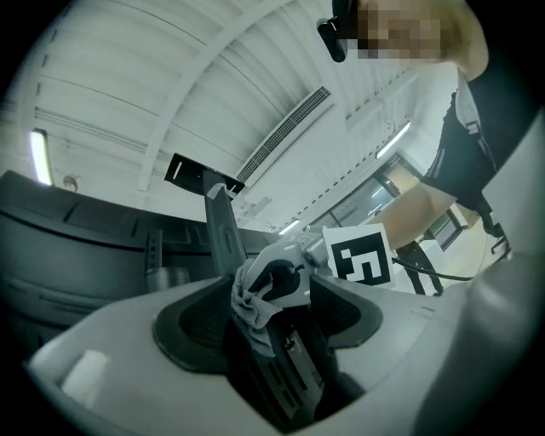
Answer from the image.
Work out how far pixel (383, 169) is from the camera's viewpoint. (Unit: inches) 109.0 inches
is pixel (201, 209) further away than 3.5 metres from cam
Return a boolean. false
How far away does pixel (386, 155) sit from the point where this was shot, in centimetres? 255.2 centimetres
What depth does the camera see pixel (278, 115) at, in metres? 1.253 metres
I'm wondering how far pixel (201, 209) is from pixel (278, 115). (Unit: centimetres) 172.8 centimetres
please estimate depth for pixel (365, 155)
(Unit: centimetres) 260.6 centimetres
